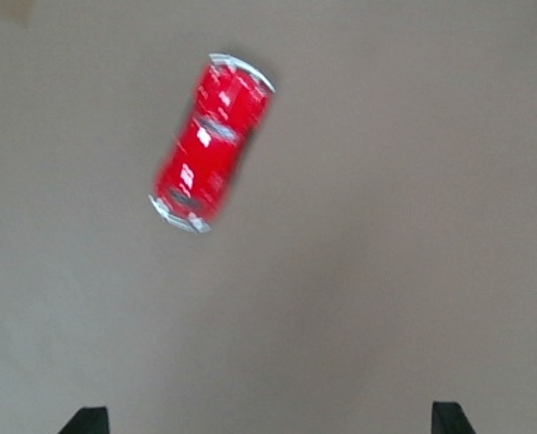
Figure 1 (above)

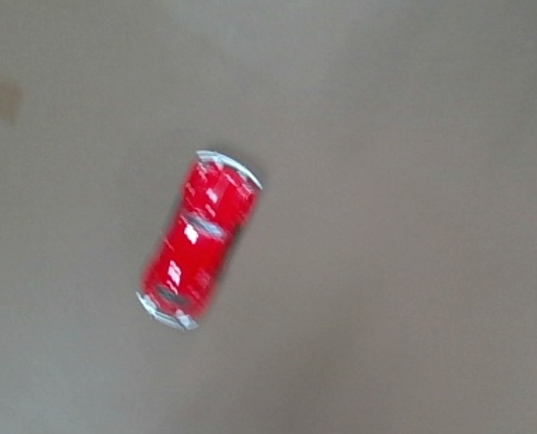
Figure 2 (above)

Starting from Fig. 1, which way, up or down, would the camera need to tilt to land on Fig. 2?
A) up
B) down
A
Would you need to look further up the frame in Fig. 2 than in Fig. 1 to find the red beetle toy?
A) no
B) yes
A
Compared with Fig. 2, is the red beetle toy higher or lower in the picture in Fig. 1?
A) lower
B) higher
B
